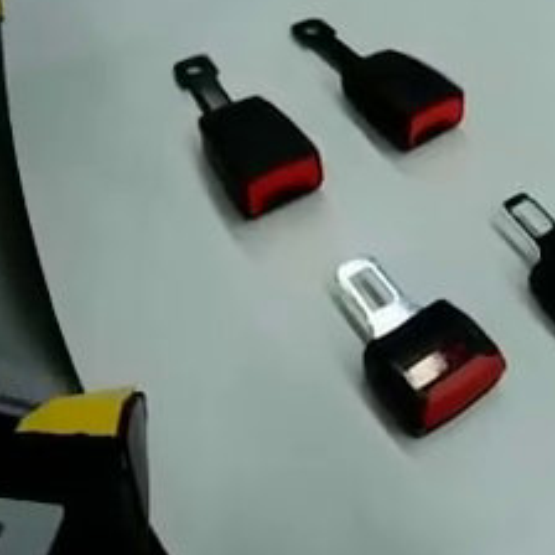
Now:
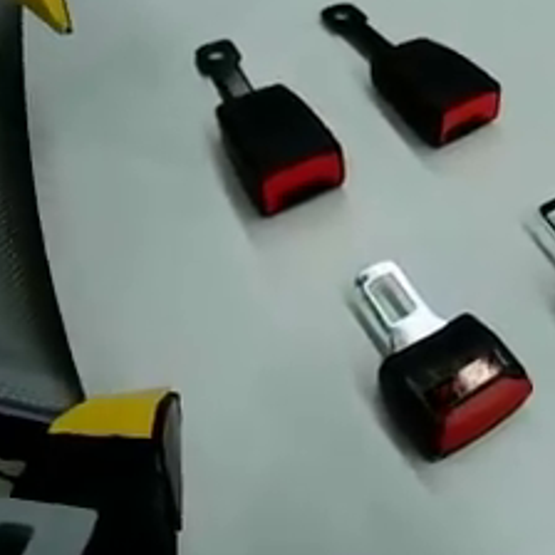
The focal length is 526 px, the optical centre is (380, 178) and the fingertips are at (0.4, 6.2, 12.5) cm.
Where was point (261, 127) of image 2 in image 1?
[241, 136]
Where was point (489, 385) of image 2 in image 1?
[467, 364]
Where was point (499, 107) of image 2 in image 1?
[463, 112]
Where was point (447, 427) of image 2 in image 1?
[429, 404]
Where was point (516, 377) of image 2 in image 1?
[491, 357]
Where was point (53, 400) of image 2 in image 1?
[47, 395]
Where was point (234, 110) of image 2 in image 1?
[214, 121]
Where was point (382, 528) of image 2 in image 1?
[368, 505]
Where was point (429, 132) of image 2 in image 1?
[399, 137]
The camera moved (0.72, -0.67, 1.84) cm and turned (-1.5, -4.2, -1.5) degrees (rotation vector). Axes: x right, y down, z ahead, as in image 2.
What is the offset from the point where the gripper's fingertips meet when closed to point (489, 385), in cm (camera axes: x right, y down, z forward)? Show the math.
Match in image 1: (467, 364)
Lens distortion: too large to triangulate
Estimated depth ~ 18.7 cm
Right of the camera ~ 4.2 cm
Down from the camera ~ 7.9 cm
From the fingertips = (right, down, depth) - fingertips = (4.2, 7.9, 18.7) - (0.4, 6.2, 12.5) = (3.8, 1.7, 6.2) cm
Would the fingertips close on that exact spot? no
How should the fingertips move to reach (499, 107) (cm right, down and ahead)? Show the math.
Match in image 1: (463, 112)
Lens distortion: small
Corrected for the turn = (463, 112) rotated by (1.5, 4.2, 1.5) degrees = (505, 100)
Disparity in y = 100 - 107 = -7 px, too small to triangulate
Estimated depth ~ 31.3 cm
Right of the camera = (x - centre x) * depth / focal length = (499 - 380) * 31.3 / 526 = 7.1 cm
Down from the camera = (y - centre y) * depth / focal length = (107 - 178) * 31.3 / 526 = -4.2 cm
From the fingertips = (right, down, depth) - fingertips = (7.1, -4.2, 31.3) - (0.4, 6.2, 12.5) = (6.7, -10.4, 18.8) cm
Would the fingertips close on that exact spot? no
